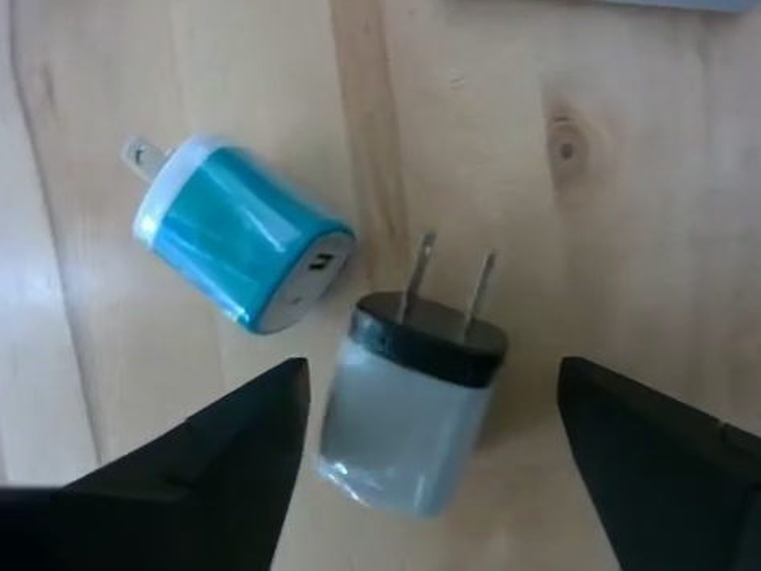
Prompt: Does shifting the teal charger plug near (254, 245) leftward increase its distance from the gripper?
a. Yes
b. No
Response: a

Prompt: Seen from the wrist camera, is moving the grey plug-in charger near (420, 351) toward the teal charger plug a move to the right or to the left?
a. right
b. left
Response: b

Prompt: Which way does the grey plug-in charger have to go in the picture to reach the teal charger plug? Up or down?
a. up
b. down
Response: a

